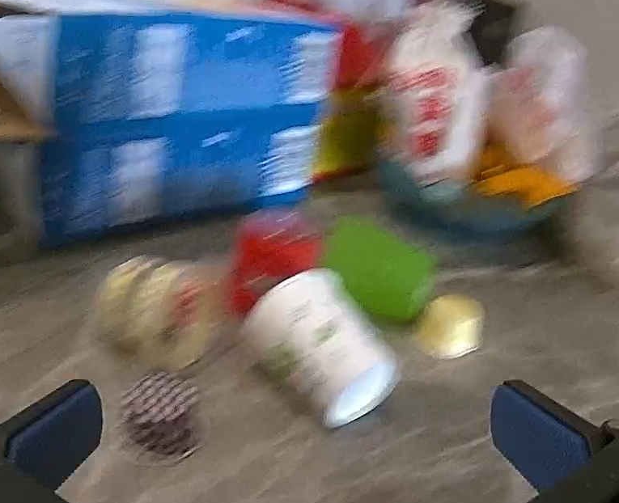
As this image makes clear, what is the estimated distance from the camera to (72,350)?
37.5 centimetres

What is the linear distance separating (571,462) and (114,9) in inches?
17.93

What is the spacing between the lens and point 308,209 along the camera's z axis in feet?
2.108

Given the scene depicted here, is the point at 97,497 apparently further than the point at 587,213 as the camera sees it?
No

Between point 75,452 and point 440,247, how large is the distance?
0.523 metres

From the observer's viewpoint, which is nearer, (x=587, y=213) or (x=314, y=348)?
(x=314, y=348)

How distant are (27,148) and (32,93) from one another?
52mm

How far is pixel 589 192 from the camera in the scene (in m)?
0.626

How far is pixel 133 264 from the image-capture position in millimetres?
398

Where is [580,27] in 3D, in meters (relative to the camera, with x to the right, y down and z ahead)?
(0.456, -0.374, 0.891)

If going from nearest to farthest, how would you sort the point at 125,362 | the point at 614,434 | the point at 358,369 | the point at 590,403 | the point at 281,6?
the point at 614,434 < the point at 358,369 < the point at 125,362 < the point at 590,403 < the point at 281,6

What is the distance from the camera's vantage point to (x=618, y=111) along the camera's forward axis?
2.178 ft

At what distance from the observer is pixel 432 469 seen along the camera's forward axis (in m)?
0.336

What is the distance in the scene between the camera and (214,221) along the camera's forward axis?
57.5 cm

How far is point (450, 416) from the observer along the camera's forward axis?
1.255 feet

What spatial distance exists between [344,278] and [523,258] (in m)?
0.265

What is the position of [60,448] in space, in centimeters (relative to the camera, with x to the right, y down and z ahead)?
(-5.0, 4.0, 11.0)

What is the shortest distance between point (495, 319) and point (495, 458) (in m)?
0.170

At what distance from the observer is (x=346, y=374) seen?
1.097 ft

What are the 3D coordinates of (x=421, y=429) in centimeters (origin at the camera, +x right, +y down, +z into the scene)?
(7.1, 11.2, 36.7)

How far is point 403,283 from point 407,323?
4.0 centimetres

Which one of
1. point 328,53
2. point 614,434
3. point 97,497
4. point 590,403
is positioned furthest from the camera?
point 328,53

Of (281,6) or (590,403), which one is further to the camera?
(281,6)
